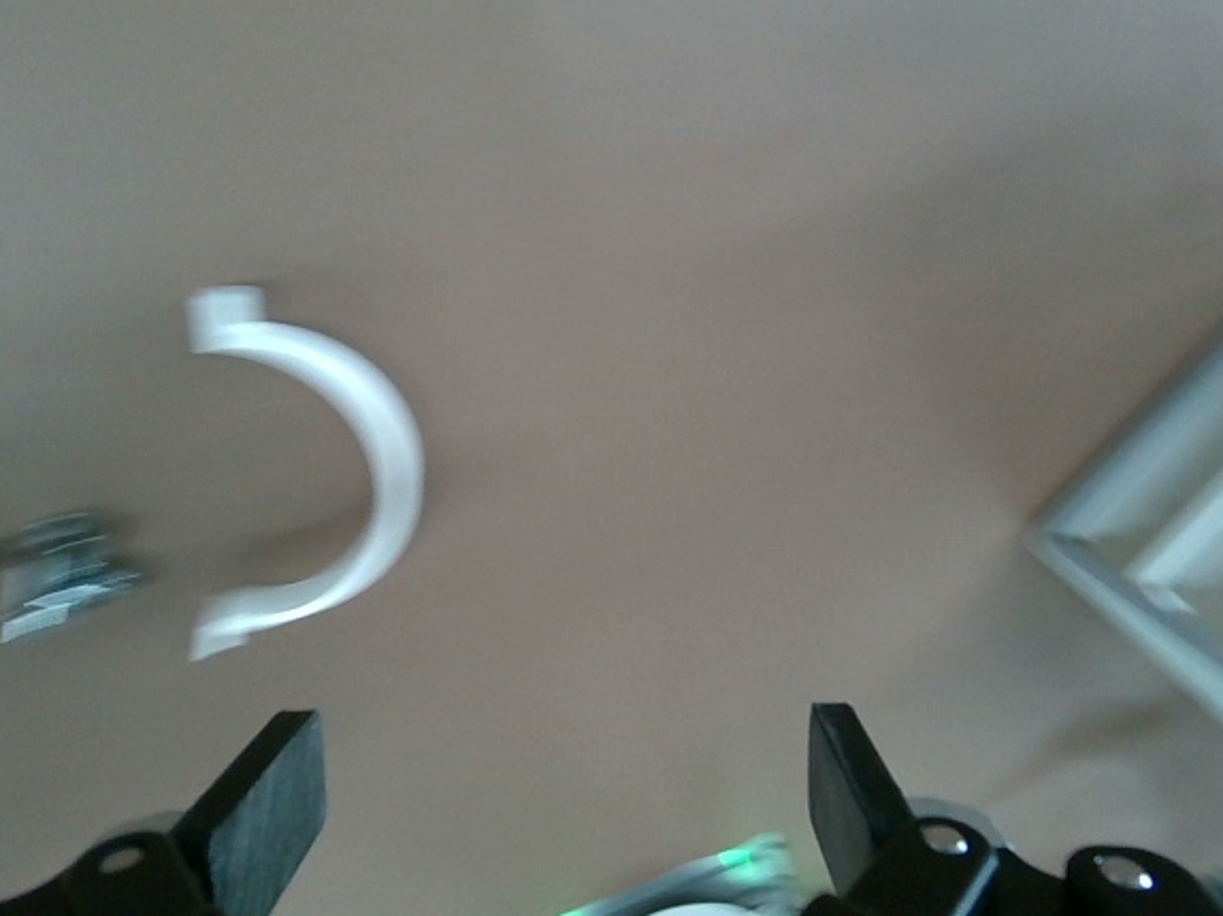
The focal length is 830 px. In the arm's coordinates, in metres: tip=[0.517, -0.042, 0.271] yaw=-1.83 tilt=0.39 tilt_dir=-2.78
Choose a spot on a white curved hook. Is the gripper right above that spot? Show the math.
White curved hook: at (229, 324)
Spot straight below the gripper: (471, 327)
Gap right in the image ≈ -0.113 m
Gap up in the image ≈ 0.013 m
Image right, in the arm's axes = (cos(yaw), sin(yaw)) = (cos(-1.83), sin(-1.83)) = (-0.256, -0.967)
Image up, in the arm's axes = (-sin(yaw), cos(yaw)) = (0.967, -0.256)
Move = gap right * image right + gap up * image up = -0.113 * (-0.256, -0.967) + 0.013 * (0.967, -0.256) = (0.041, 0.106) m
Goal = tip + move = (0.517, -0.042) + (0.041, 0.106) = (0.558, 0.064) m
Length of the move = sqrt(0.041^2 + 0.106^2) = 0.114 m
Lined up (within 0.02 m)? 0.114 >= 0.02, so no
